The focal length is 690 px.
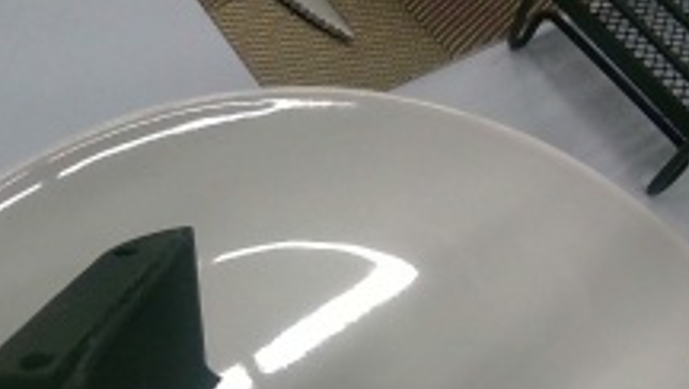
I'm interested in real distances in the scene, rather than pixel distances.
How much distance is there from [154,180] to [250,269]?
0.096 ft

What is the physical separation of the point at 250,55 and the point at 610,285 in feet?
0.38

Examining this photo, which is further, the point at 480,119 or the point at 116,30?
the point at 116,30

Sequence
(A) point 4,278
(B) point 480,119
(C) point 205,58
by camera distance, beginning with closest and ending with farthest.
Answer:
(A) point 4,278, (B) point 480,119, (C) point 205,58

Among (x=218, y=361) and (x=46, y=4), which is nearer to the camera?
(x=218, y=361)

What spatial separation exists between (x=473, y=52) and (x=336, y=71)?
44 millimetres

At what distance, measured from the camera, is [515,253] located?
0.16 meters

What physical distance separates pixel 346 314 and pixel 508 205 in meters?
0.05

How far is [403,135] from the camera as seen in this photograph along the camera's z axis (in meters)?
0.17

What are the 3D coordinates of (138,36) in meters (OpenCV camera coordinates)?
(-0.058, -0.045, 0.203)

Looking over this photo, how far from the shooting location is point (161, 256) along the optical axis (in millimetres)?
89

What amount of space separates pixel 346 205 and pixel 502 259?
0.130 ft

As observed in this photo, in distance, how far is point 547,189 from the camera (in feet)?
0.54

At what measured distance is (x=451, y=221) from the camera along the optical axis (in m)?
0.17

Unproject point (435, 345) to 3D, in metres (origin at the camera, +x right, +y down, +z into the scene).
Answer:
(0.021, 0.035, 0.157)

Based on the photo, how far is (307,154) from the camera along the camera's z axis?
0.17 metres

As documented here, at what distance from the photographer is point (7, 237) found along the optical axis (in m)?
0.15

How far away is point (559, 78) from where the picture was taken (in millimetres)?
211

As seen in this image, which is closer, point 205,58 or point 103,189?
point 103,189

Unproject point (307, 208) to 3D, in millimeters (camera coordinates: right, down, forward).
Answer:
(-8, 4, 167)

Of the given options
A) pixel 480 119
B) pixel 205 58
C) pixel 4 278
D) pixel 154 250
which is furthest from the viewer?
pixel 205 58

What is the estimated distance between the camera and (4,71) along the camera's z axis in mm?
191

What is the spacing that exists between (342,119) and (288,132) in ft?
0.04
